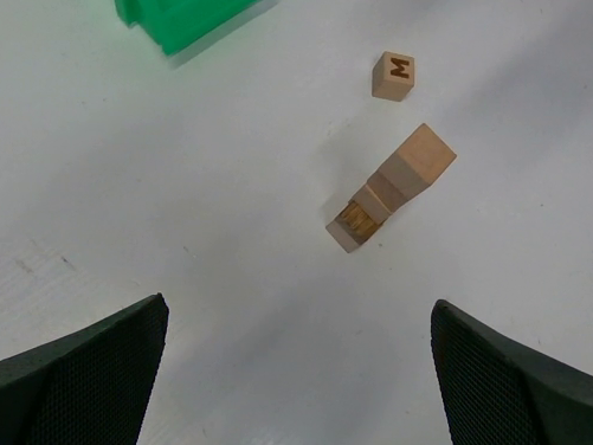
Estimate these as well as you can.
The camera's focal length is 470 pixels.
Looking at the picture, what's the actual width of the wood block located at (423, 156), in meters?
0.040 meters.

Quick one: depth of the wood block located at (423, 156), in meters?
0.276 meters.

